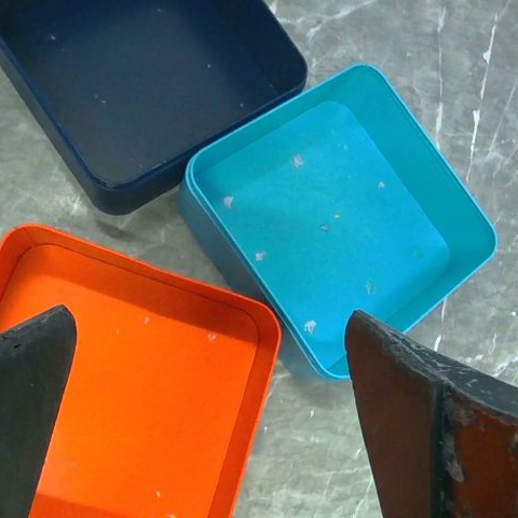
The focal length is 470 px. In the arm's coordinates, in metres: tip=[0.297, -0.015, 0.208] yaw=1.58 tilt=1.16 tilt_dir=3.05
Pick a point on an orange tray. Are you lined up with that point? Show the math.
Orange tray: at (176, 339)
Where the gripper would land if it went straight down: (155, 354)
Error right in the image ≈ 0.015 m
Error up in the image ≈ 0.011 m
Image right, in the arm's axes = (cos(yaw), sin(yaw)) = (cos(1.58), sin(1.58)) = (-0.009, 1.000)
Image up, in the arm's axes = (-sin(yaw), cos(yaw)) = (-1.000, -0.009)
Move = error right × image right + error up × image up = 0.015 × (-0.009, 1.000) + 0.011 × (-1.000, -0.009) = (-0.011, 0.015) m
Target = tip + move = (0.297, -0.015) + (-0.011, 0.015) = (0.286, 0.000) m
Distance to move = √((-0.011)² + 0.015²) = 0.019 m
Lined up (within 0.02 m)? 0.019 < 0.02, so yes
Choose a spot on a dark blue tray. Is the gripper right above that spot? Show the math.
Dark blue tray: at (141, 76)
Where the gripper would land if it went straight down: (155, 354)
Error right in the image ≈ -0.024 m
Error up in the image ≈ 0.221 m
Image right, in the arm's axes = (cos(yaw), sin(yaw)) = (cos(1.58), sin(1.58)) = (-0.009, 1.000)
Image up, in the arm's axes = (-sin(yaw), cos(yaw)) = (-1.000, -0.009)
Move = error right × image right + error up × image up = -0.024 × (-0.009, 1.000) + 0.221 × (-1.000, -0.009) = (-0.221, -0.026) m
Target = tip + move = (0.297, -0.015) + (-0.221, -0.026) = (0.076, -0.041) m
Distance to move = √((-0.221)² + (-0.026)²) = 0.223 m
Lined up (within 0.02 m)? 0.223 ≥ 0.02, so no
